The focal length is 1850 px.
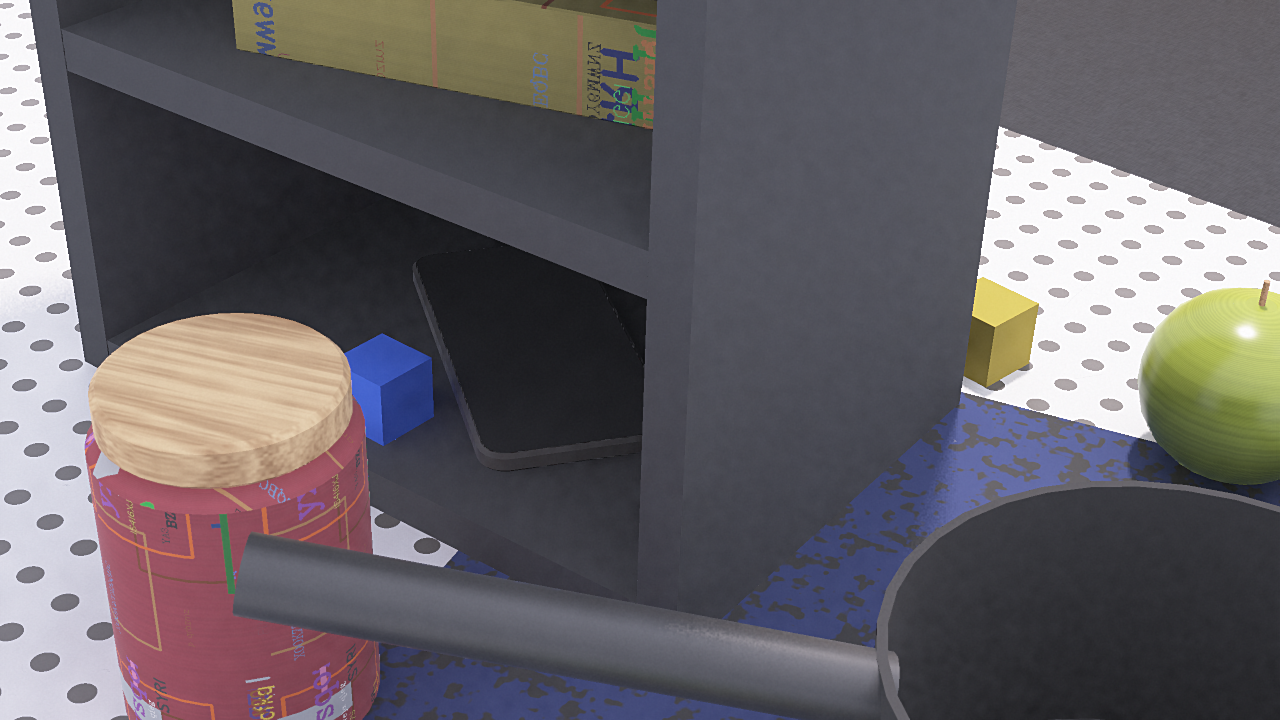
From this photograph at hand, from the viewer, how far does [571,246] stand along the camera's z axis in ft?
1.875

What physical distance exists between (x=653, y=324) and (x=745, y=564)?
12.0 centimetres

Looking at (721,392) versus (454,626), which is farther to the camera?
(721,392)

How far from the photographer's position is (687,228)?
539 millimetres

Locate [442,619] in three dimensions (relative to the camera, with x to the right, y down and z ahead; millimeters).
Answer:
(-50, 66, 470)

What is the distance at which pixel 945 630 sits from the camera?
555 millimetres

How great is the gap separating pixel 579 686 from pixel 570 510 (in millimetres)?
77

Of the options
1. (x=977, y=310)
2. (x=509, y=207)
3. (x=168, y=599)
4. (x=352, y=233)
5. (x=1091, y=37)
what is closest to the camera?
(x=168, y=599)

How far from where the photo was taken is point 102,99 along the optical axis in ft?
2.335

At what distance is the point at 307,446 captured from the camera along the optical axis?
52.2 centimetres

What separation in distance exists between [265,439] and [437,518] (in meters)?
0.166

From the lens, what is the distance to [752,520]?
2.090ft

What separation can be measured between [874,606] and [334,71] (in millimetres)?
269

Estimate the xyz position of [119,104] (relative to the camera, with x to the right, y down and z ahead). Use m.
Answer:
(-0.202, -0.099, 0.719)

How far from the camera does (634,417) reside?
2.311 ft

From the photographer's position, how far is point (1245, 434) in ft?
2.236

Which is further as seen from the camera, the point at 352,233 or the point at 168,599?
the point at 352,233
